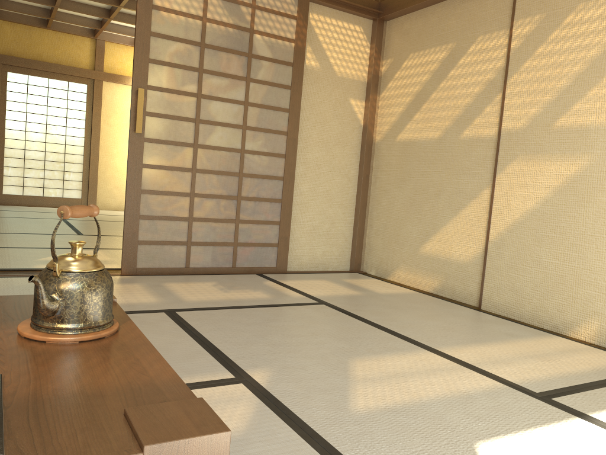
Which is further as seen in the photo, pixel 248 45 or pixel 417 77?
pixel 417 77

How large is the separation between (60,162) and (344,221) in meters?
6.19

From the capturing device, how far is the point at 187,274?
12.8ft

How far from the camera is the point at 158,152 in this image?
12.2 feet

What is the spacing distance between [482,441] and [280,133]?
3.02 metres

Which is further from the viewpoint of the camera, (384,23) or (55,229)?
(384,23)

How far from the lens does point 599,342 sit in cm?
289

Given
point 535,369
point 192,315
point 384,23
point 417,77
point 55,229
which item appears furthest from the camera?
point 384,23

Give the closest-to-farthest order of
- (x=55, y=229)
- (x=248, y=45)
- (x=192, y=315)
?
(x=55, y=229), (x=192, y=315), (x=248, y=45)

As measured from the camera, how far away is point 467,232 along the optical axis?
3754 mm

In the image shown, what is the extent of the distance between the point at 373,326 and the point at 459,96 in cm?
197

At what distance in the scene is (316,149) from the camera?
448 centimetres

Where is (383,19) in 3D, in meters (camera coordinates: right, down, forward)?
(0.70, -1.81, 4.56)

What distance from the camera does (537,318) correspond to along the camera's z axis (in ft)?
10.6

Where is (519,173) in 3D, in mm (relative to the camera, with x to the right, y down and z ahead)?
(1388, -344, 3367)

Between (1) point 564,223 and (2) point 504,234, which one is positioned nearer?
(1) point 564,223

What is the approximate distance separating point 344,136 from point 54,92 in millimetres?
6244

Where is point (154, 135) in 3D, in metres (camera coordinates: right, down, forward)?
(-1.04, -0.65, 3.69)

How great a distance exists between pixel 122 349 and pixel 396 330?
75.4 inches

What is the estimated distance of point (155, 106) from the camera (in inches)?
144

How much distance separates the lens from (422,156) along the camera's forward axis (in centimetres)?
417

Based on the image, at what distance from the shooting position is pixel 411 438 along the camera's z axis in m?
1.58

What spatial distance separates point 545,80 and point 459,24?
0.95 metres
